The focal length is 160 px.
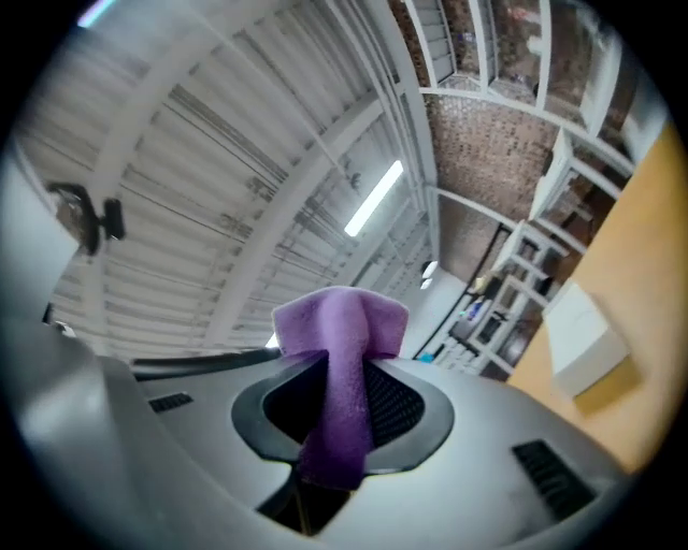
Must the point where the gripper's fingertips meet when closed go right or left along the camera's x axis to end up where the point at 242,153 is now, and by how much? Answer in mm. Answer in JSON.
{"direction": "left", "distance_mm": 997}

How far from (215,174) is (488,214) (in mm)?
3887

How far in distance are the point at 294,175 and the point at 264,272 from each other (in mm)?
1342

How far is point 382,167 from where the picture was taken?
2.44m

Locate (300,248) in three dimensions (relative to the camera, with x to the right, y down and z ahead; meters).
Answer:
(-0.681, -0.323, 2.338)

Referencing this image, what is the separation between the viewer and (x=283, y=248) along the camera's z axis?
7.043ft

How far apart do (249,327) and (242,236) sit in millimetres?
1646

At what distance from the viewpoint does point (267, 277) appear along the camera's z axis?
221.1 centimetres

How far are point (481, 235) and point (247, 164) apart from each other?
443.1cm

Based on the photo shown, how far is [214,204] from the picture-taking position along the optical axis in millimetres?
1287

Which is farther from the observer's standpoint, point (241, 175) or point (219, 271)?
point (219, 271)

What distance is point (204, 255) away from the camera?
1466 mm

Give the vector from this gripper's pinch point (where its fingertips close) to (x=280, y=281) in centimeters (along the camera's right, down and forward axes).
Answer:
(-102.8, 13.1, 230.6)

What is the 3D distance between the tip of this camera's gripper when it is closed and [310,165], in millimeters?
1789

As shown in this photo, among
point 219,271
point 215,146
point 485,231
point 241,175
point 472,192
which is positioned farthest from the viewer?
point 485,231

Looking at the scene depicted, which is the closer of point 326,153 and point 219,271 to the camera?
point 326,153

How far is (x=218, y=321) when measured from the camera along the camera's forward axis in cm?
171.7

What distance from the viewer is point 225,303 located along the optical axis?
5.574ft

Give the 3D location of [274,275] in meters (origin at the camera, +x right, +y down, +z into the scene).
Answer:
(-1.066, 0.079, 2.285)

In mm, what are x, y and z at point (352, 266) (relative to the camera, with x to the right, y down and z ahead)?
(117, -66, 3156)

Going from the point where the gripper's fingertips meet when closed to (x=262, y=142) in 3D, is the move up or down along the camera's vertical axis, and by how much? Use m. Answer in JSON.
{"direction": "up", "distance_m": 1.334}

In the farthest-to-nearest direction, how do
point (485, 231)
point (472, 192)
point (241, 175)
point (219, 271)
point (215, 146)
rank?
point (485, 231) > point (472, 192) > point (219, 271) > point (241, 175) > point (215, 146)

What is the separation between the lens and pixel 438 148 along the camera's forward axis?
1995mm

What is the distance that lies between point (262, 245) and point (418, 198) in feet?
9.99

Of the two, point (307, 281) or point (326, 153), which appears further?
point (307, 281)

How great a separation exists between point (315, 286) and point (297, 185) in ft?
6.39

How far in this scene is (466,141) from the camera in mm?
1532
